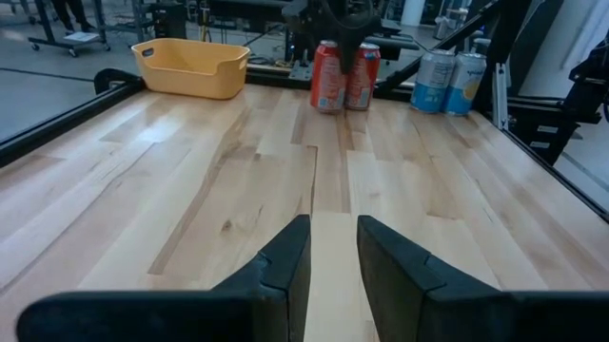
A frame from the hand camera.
approx. length of the silver soda can at (470, 66) = 12.7 cm
gripper opening for the silver soda can at (470, 66) = 5.7 cm
the bluish can at (436, 67) width (real) = 6.4 cm
estimated depth of the silver soda can at (470, 66) = 61.5 cm
the bluish can at (436, 67) tip-to-tip length = 12.4 cm
